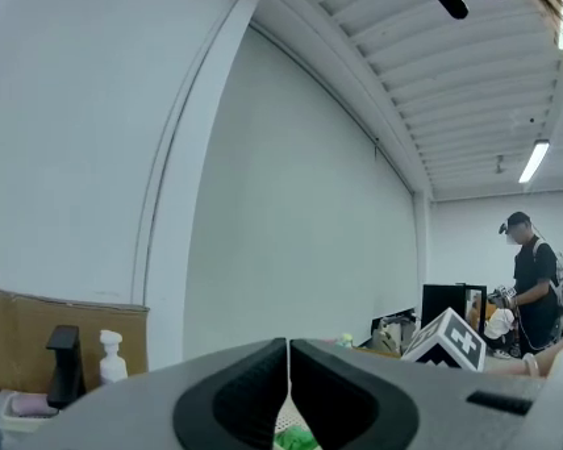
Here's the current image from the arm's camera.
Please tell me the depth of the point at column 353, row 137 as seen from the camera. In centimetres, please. 176.3 centimetres
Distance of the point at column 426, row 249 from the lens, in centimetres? 300.2 centimetres
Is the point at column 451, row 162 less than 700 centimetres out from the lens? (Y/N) Y
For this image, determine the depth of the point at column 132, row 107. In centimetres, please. 43.3 centimetres
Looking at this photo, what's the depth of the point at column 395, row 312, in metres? 2.106 metres
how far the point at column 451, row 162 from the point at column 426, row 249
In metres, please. 1.613 metres
